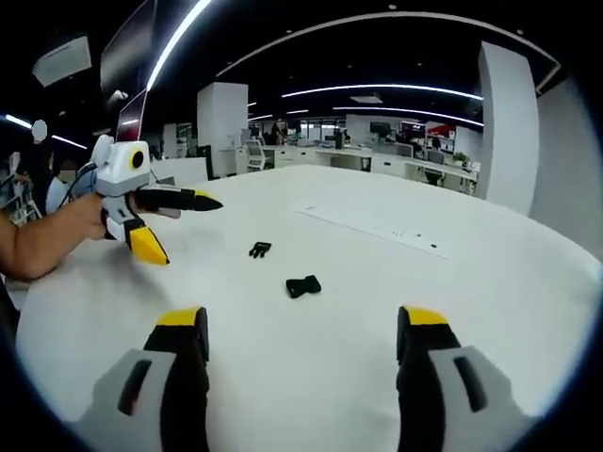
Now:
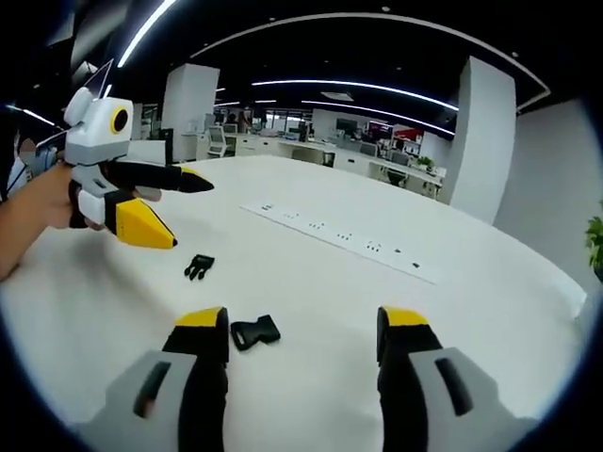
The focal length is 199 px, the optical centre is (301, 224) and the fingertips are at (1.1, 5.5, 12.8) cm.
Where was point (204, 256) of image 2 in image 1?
[264, 243]
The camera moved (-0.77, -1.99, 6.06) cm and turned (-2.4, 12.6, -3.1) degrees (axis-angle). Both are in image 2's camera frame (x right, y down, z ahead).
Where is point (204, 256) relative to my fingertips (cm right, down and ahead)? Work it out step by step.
In image 1: (264, 243)
Lens distortion: too large to triangulate
Estimated depth ≈ 18.0 cm
Right of the camera ≈ -9.6 cm
Down from the camera ≈ 3.2 cm
Offset = (right, down, depth) − fingertips = (-9.6, 3.2, 18.0) − (1.1, 5.5, 12.8) = (-10.7, -2.3, 5.2) cm
Would closing now pinch that exact spot? no
